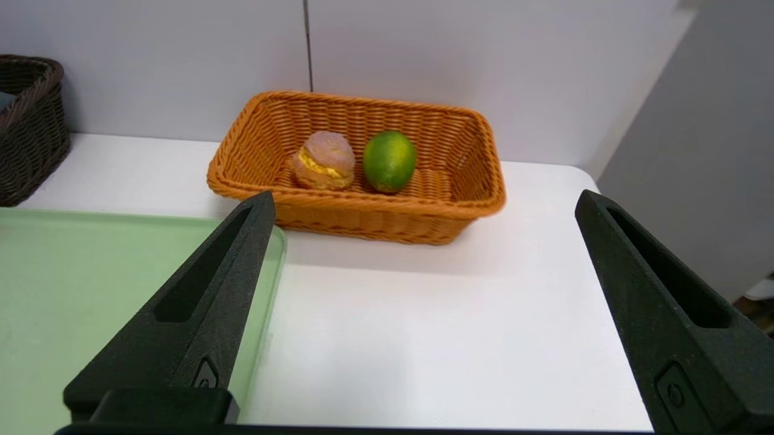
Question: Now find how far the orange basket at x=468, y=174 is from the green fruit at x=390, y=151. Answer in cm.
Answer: 9.8

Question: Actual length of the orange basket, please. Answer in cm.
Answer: 29.4

